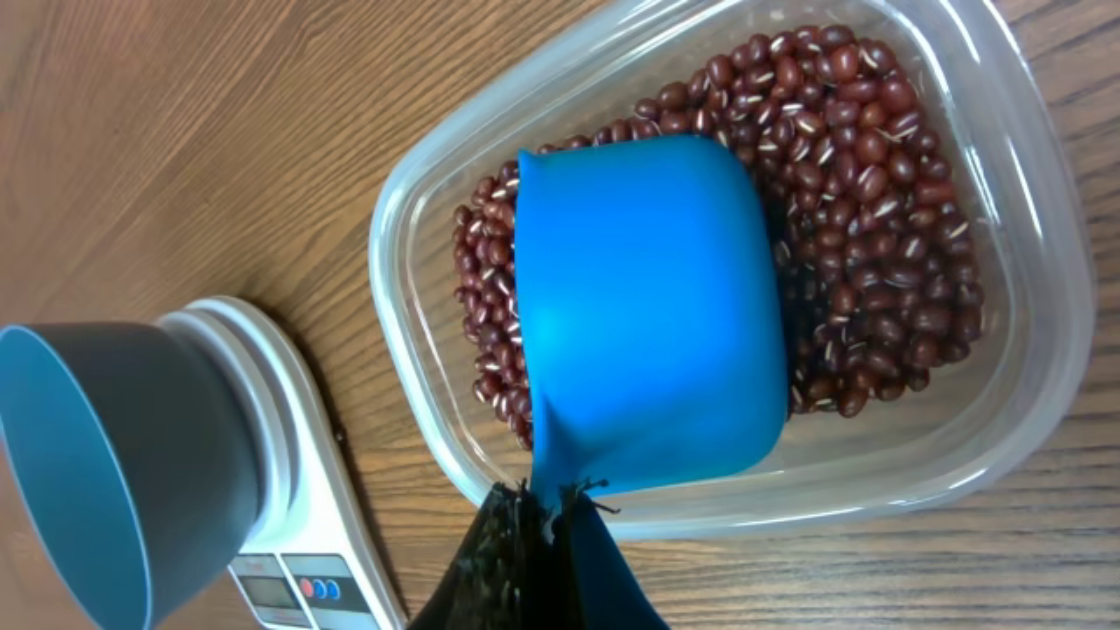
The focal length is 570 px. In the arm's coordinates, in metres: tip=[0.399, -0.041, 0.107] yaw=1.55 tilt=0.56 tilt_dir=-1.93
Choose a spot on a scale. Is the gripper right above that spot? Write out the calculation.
Scale: at (305, 567)
Where the gripper would land: (595, 478)
Gap right in the picture: about -0.230 m
Gap up in the picture: about -0.173 m
Picture right, in the arm's axes = (cos(yaw), sin(yaw)) = (cos(1.55), sin(1.55)) = (0.021, 1.000)
Picture up, in the arm's axes = (-sin(yaw), cos(yaw)) = (-1.000, 0.021)
Move = gap right * picture right + gap up * picture up = -0.230 * (0.021, 1.000) + (-0.173) * (-1.000, 0.021) = (0.168, -0.234) m
New position = tip + move = (0.399, -0.041) + (0.168, -0.234) = (0.567, -0.275) m
Distance to move = sqrt(0.168^2 + (-0.234)^2) = 0.288 m
Lined up (within 0.02 m)? 0.288 >= 0.02, so no
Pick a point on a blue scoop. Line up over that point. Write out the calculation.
Blue scoop: at (648, 280)
Where the gripper would land: (595, 478)
Gap right in the picture: about 0.002 m
Gap up in the picture: about 0.036 m
Picture right, in the arm's axes = (cos(yaw), sin(yaw)) = (cos(1.55), sin(1.55)) = (0.021, 1.000)
Picture up, in the arm's axes = (-sin(yaw), cos(yaw)) = (-1.000, 0.021)
Move = gap right * picture right + gap up * picture up = 0.002 * (0.021, 1.000) + 0.036 * (-1.000, 0.021) = (-0.036, 0.003) m
New position = tip + move = (0.399, -0.041) + (-0.036, 0.003) = (0.363, -0.038) m
Distance to move = sqrt((-0.036)^2 + 0.003^2) = 0.036 m
Lined up before the move (within 0.02 m)? 0.036 >= 0.02, so no
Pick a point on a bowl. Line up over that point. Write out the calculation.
Bowl: at (900, 461)
Where the gripper would land: (595, 478)
Gap right in the picture: about 0.050 m
Gap up in the picture: about 0.001 m
Picture right, in the arm's axes = (cos(yaw), sin(yaw)) = (cos(1.55), sin(1.55)) = (0.021, 1.000)
Picture up, in the arm's axes = (-sin(yaw), cos(yaw)) = (-1.000, 0.021)
Move = gap right * picture right + gap up * picture up = 0.050 * (0.021, 1.000) + 0.001 * (-1.000, 0.021) = (0.000, 0.050) m
New position = tip + move = (0.399, -0.041) + (0.000, 0.050) = (0.399, 0.009) m
Distance to move = sqrt(0.000^2 + 0.050^2) = 0.050 m
Lined up before the move (within 0.02 m)? 0.050 >= 0.02, so no
